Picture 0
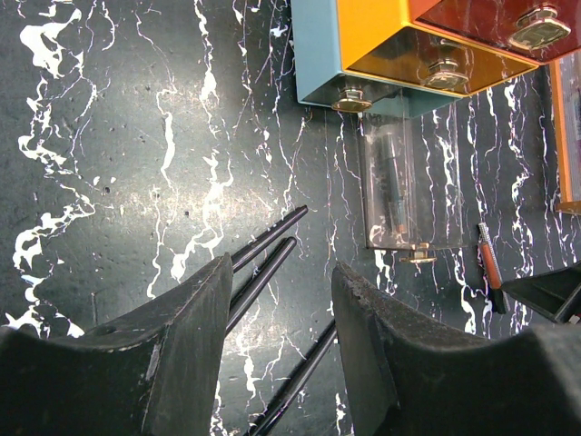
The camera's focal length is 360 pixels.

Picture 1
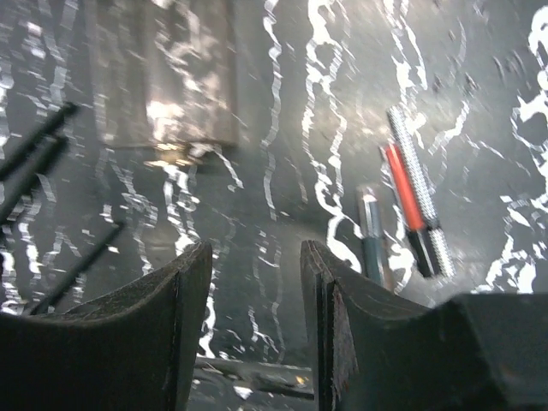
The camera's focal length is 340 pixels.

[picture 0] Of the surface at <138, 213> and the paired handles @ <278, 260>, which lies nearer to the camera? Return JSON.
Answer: {"value": "surface at <138, 213>"}
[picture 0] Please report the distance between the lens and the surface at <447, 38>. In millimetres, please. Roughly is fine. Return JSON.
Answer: {"value_mm": 251}
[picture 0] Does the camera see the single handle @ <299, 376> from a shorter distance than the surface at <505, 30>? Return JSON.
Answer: {"value": false}
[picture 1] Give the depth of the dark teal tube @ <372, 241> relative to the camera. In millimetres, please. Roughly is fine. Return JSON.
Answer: {"value_mm": 261}
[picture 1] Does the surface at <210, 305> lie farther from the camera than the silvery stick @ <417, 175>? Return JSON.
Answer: {"value": true}
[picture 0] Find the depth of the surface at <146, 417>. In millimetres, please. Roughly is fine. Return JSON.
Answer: {"value_mm": 67}
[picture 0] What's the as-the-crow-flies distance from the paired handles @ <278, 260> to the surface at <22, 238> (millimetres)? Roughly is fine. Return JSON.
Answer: {"value_mm": 197}
